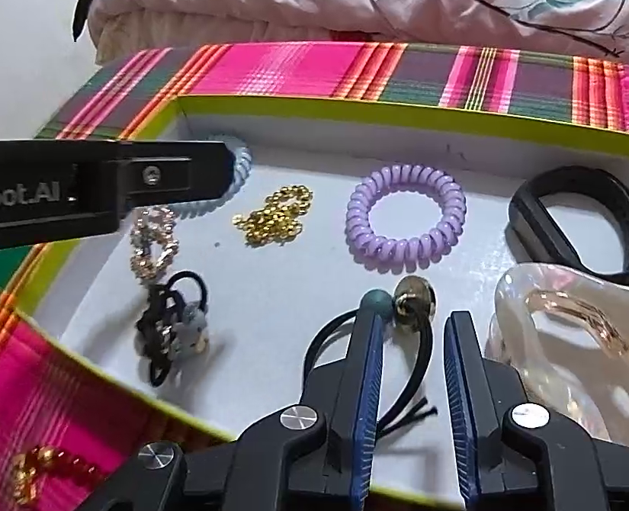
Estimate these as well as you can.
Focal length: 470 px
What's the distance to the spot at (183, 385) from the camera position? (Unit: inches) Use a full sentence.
Seen from the camera, the spot at (183, 385) lies at a depth of 7.0 inches.
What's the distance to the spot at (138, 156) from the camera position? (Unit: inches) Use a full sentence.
Seen from the camera, the spot at (138, 156) lies at a depth of 4.8 inches.
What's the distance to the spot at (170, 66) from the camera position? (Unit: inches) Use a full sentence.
Seen from the camera, the spot at (170, 66) lies at a depth of 13.8 inches.
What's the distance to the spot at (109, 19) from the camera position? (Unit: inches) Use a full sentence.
Seen from the camera, the spot at (109, 19) lies at a depth of 27.1 inches.
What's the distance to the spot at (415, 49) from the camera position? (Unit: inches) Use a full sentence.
Seen from the camera, the spot at (415, 49) lies at a depth of 11.3 inches.
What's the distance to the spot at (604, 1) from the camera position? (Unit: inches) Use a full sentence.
Seen from the camera, the spot at (604, 1) lies at a depth of 15.3 inches.
